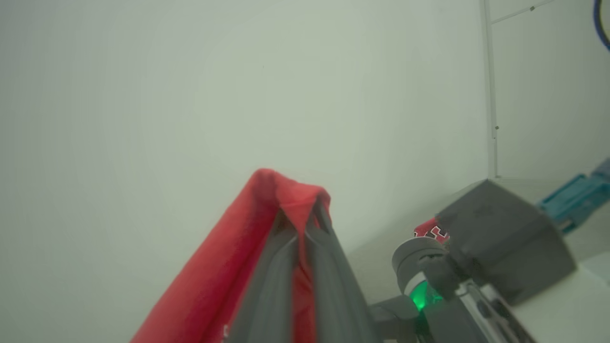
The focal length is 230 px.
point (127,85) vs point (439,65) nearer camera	Point (127,85)
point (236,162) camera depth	0.586 m
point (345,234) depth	0.826 m
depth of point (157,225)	0.502 m
